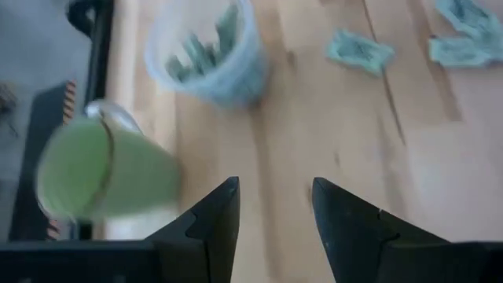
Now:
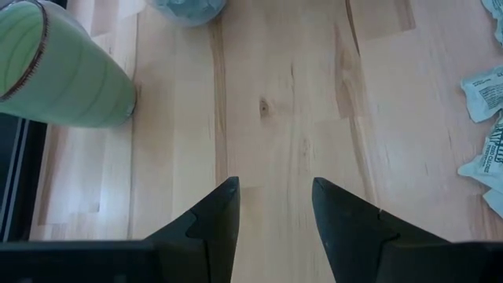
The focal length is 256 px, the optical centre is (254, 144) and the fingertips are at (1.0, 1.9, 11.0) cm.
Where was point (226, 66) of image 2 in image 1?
[268, 143]
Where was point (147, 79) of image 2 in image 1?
[192, 161]
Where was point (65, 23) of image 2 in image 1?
[124, 130]
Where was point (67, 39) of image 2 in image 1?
[128, 145]
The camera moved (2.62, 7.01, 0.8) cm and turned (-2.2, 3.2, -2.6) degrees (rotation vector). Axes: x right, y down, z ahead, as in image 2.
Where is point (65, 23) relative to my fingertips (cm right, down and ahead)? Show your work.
Same point in image 1: (124, 130)
Lens distortion: small
Corrected for the turn = (124, 130) rotated by (2.2, -3.2, 2.6) degrees = (106, 113)
Parallax in y = 113 − 23 = 90 px
Pixels from centre = 113 − 144 = -31 px
Depth = (focal length × move down − pixels from centre × move ahead) / parallax = (256 × 7.01 − (-31) × 0.8) / 90 = (1794.56 − (-24.8)) / 90 = 1819.36 / 90 = 20.2 cm
Right of the camera ≈ -15.1 cm
Down from the camera ≈ -9.7 cm
Offset = (right, down, depth) − fingertips = (-15.1, -9.7, 20.2) − (1.0, 1.9, 11.0) = (-16.1, -11.6, 9.2) cm
Would the fingertips close on that exact spot? no
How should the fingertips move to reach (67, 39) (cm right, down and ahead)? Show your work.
Same point in image 1: (128, 145)
Lens distortion: small
Corrected for the turn = (128, 145) rotated by (2.2, -3.2, 2.6) degrees = (110, 129)
Parallax in y = 129 − 39 = 90 px
Pixels from centre = 129 − 144 = -15 px
Depth = (focal length × move down − pixels from centre × move ahead) / parallax = (256 × 7.01 − (-15) × 0.8) / 90 = (1794.56 − (-12)) / 90 = 1806.56 / 90 = 20.1 cm
Right of the camera ≈ -14.9 cm
Down from the camera ≈ -8.3 cm
Offset = (right, down, depth) − fingertips = (-14.9, -8.3, 20.1) − (1.0, 1.9, 11.0) = (-15.9, -10.2, 9.1) cm
Would the fingertips close on that exact spot? no
